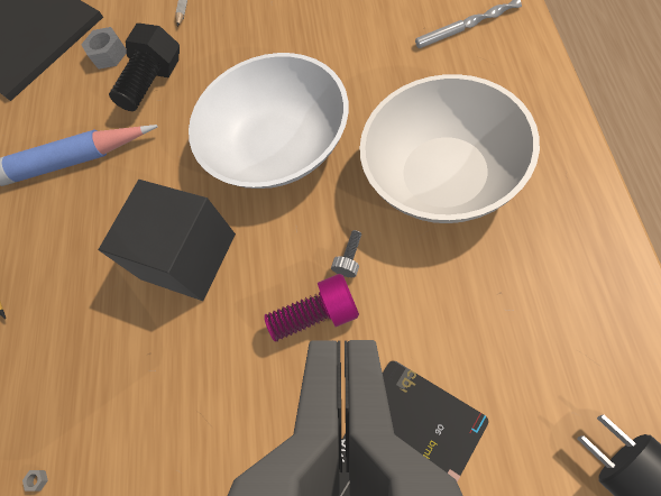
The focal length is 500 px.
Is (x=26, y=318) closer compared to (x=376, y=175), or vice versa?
(x=376, y=175)

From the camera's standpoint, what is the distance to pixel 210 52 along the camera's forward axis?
367mm

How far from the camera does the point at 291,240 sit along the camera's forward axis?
0.29 m

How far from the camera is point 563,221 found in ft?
0.88

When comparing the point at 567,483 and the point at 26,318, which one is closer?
the point at 567,483

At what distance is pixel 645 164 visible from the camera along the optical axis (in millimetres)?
1105

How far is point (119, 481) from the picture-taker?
0.25 meters

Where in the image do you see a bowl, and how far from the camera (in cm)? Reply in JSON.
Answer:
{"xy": [268, 120], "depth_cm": 32.6}

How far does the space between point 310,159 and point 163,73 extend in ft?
0.46

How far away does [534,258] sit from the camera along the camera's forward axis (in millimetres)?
263

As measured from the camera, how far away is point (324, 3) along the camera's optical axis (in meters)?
0.37

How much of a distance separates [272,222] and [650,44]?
4.356 feet

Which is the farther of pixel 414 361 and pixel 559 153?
pixel 559 153

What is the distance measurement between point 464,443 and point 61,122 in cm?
34.0

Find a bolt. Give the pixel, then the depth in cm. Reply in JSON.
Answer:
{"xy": [314, 309], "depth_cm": 25.2}

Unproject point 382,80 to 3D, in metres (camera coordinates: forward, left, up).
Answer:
(0.329, -0.034, 0.109)

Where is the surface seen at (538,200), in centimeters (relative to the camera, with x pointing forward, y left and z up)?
(27.6, -11.4, 2.6)

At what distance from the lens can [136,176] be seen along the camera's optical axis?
33.1 cm

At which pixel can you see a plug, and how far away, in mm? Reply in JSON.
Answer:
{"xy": [644, 478], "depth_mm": 192}

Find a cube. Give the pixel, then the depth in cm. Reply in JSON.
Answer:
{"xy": [170, 239], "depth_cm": 25.3}

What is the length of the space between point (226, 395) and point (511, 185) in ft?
0.60

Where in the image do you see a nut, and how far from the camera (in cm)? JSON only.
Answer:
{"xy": [39, 483], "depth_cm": 25.3}
